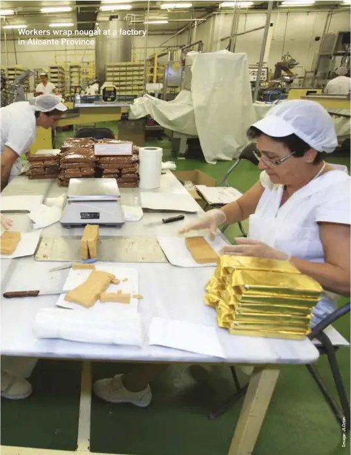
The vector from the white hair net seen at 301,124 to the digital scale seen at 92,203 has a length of 0.83m.
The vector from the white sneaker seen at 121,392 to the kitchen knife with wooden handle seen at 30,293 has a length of 0.64m.
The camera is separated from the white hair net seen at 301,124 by 1.23m.
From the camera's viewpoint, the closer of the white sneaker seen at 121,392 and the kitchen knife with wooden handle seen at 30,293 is the kitchen knife with wooden handle.
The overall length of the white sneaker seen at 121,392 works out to 0.23m.
